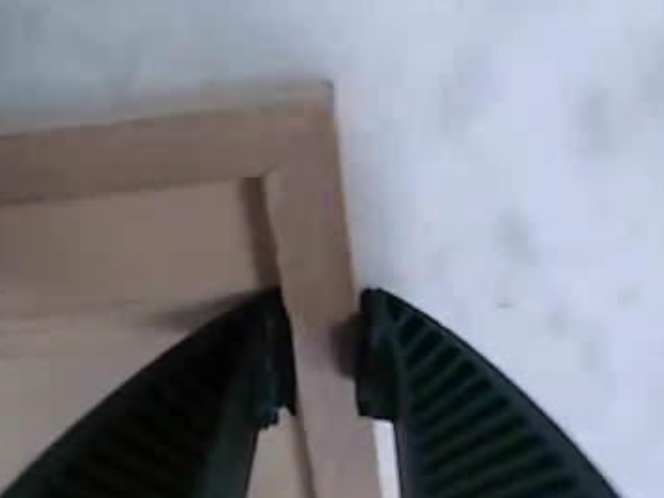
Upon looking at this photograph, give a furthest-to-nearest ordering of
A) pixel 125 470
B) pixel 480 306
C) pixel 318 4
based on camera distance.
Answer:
pixel 480 306 → pixel 318 4 → pixel 125 470

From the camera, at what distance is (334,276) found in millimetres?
128

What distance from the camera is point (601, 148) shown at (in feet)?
0.42

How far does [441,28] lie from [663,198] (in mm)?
46

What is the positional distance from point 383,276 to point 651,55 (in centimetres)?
5.4

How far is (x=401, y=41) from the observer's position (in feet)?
0.40

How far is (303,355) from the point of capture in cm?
13.5

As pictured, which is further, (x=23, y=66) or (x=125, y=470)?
(x=23, y=66)

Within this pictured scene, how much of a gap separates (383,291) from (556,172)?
3.3 centimetres

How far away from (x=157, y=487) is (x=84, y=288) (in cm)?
5.3

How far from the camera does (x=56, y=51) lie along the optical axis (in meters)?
0.12

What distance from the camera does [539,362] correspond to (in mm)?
150

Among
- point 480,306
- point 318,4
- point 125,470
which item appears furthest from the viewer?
point 480,306

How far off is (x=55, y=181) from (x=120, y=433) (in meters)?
0.04

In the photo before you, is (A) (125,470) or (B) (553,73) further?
(B) (553,73)

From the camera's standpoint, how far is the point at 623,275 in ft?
0.46

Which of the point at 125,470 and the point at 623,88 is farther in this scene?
the point at 623,88

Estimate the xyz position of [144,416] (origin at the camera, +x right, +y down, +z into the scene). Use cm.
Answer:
(-2.3, 2.0, 10.4)

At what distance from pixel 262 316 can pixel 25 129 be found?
4.3cm

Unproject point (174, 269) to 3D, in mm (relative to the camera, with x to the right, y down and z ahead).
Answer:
(-25, 3, 136)

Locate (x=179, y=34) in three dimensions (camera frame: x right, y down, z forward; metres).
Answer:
(-0.021, -0.030, 0.118)

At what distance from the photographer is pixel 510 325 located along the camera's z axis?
0.15 m

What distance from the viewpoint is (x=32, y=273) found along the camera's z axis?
0.448 ft
